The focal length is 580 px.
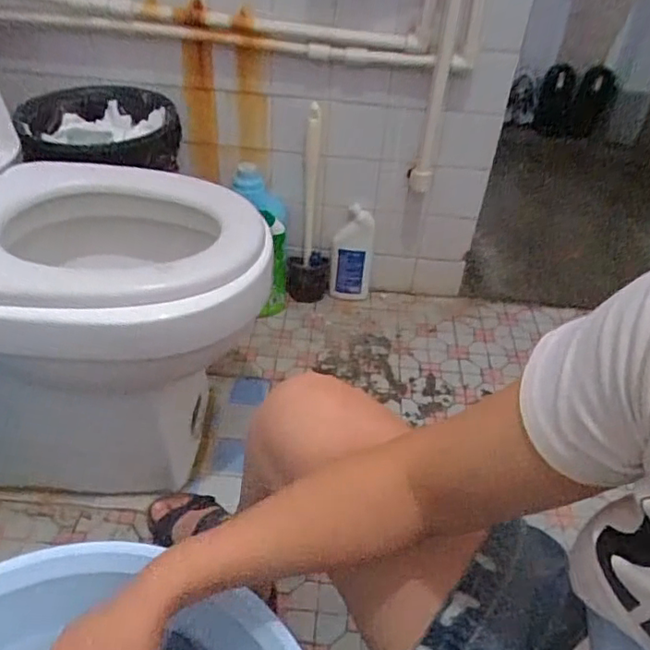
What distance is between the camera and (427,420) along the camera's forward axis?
1.08 m

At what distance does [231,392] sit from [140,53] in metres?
0.64

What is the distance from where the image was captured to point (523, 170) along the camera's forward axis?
8.274 feet

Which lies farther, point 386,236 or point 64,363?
point 386,236

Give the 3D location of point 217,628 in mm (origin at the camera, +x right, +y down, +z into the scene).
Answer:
(-93, 262, 498)

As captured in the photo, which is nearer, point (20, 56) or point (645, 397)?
point (645, 397)

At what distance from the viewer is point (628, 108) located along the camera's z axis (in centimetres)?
250.7

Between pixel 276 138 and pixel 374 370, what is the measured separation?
54.2 cm

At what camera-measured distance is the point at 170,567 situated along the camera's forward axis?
1.327 feet

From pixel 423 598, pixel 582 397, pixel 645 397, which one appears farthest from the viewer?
pixel 423 598

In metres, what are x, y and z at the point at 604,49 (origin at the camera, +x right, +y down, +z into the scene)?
(1.164, -1.148, 2.398)

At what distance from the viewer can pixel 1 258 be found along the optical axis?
0.66 metres

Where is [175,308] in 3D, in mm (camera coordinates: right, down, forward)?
(-166, -18, 642)

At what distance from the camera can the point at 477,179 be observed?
1.20 metres

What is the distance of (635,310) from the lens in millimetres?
267

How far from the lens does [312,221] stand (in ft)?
4.11

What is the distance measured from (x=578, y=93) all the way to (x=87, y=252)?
2.31 meters

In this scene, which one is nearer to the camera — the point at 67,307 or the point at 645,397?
the point at 645,397

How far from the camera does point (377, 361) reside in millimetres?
1187

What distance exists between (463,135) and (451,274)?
1.088ft

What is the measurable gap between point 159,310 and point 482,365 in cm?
76.8

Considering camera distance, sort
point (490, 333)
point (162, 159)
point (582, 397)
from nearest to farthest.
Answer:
point (582, 397) < point (162, 159) < point (490, 333)

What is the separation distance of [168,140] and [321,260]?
0.49m
